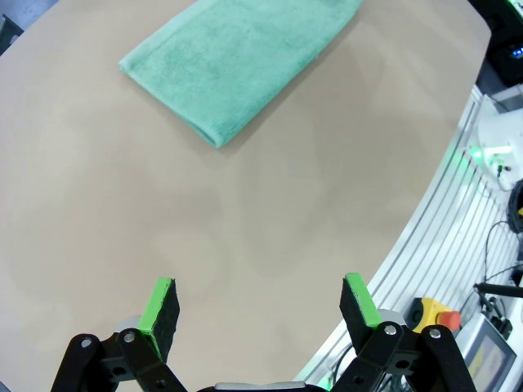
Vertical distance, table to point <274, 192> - 0.0 centimetres.
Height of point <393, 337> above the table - 24.2 centimetres.
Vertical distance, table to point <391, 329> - 23.8 centimetres.
